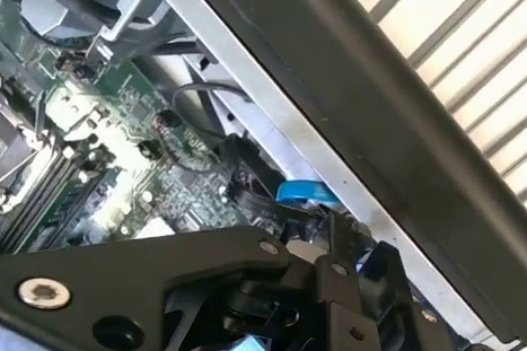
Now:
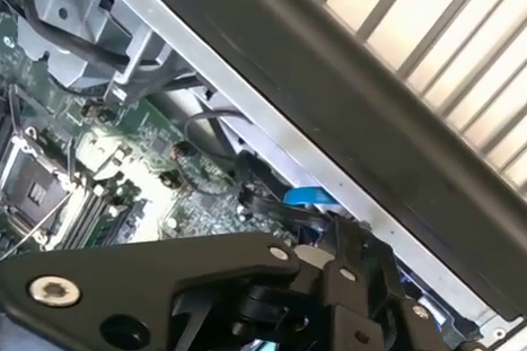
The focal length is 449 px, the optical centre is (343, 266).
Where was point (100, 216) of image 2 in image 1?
[68, 180]
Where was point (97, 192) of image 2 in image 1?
[67, 154]
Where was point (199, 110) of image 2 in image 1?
[189, 79]
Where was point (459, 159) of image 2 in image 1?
[474, 170]
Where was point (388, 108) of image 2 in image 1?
[406, 107]
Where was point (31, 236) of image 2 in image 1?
out of view
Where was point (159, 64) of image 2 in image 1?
[152, 24]
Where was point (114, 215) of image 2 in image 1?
[84, 180]
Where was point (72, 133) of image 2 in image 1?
[43, 86]
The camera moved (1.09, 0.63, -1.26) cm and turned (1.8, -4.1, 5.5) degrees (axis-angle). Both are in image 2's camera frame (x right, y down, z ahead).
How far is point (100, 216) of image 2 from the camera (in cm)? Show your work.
Same point in image 1: (68, 180)
Lens distortion: small
Without the rotation = (68, 180) rotated by (-1.8, 4.1, -5.5) degrees = (106, 222)
Shift in x = 106 - 100 = 6 px, too small to triangulate
Estimated depth ~ 37.2 cm
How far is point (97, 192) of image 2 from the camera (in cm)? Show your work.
Same point in image 1: (67, 154)
Lens distortion: small
Without the rotation = (67, 154) rotated by (-1.8, 4.1, -5.5) degrees = (103, 197)
Shift in x = 103 - 97 = 6 px, too small to triangulate
Estimated depth ~ 36.9 cm
